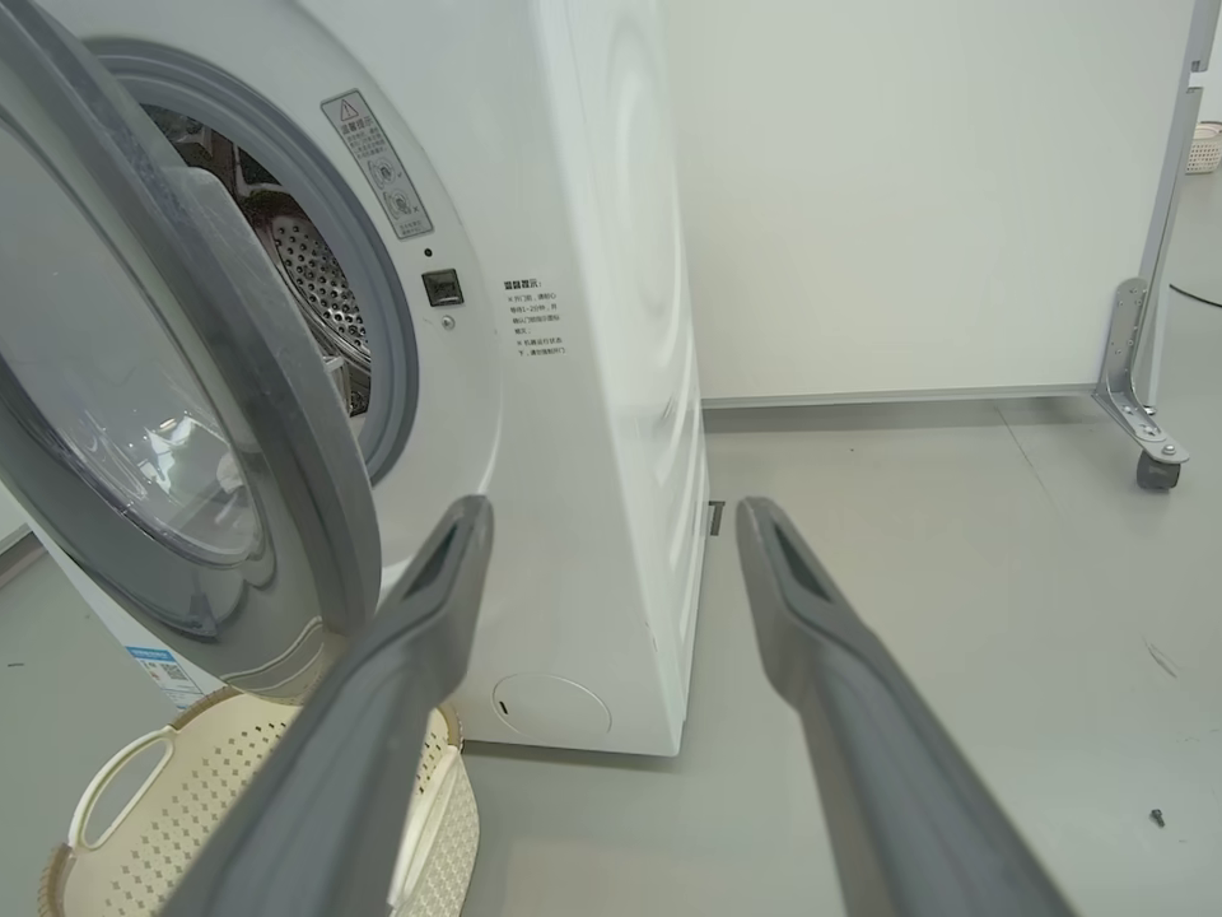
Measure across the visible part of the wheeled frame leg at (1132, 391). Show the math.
True span ≈ 24.5 cm
Endpoints: (1113, 309), (1156, 490)
Span in pixels = √((1156 − 1113)² + (490 − 309)²) = 186 px
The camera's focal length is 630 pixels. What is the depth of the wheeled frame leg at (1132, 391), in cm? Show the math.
Depth = focal length × true span / span in pixels = 630 × 24.5 / 186 = 83.0 cm
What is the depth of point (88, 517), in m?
0.497
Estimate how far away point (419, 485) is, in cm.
46.7
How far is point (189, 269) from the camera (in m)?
0.213
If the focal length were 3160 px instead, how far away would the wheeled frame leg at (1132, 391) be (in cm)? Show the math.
Depth = focal length × true span / span in pixels = 3160 × 24.5 / 186 = 416.2 cm
